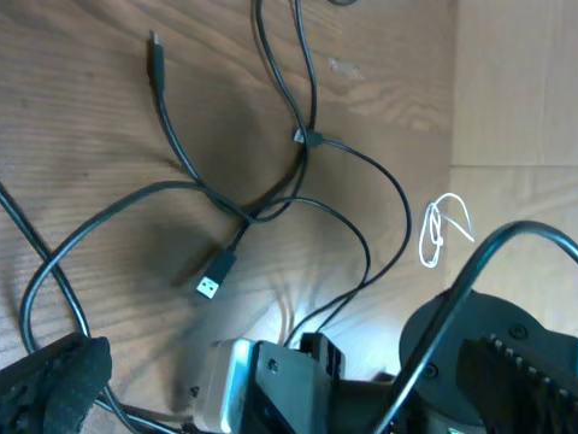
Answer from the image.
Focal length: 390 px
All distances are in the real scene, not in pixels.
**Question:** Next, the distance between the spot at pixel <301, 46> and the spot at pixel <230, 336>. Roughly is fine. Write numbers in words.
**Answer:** Two hundred seventy-one millimetres

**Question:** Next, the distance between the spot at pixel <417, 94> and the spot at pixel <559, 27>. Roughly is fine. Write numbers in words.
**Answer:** Three hundred thirty-seven millimetres

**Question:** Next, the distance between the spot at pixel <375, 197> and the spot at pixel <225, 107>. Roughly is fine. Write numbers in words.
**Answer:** Three hundred millimetres

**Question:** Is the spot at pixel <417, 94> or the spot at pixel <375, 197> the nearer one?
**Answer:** The spot at pixel <375, 197>

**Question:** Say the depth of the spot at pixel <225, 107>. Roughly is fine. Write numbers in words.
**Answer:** Two hundred ninety-six millimetres

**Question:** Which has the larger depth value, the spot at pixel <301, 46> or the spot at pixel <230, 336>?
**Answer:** The spot at pixel <301, 46>

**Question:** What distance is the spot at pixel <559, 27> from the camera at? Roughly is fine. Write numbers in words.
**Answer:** Seven hundred twenty-four millimetres

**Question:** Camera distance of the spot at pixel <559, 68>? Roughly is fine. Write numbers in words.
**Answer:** Seven hundred thirty-one millimetres

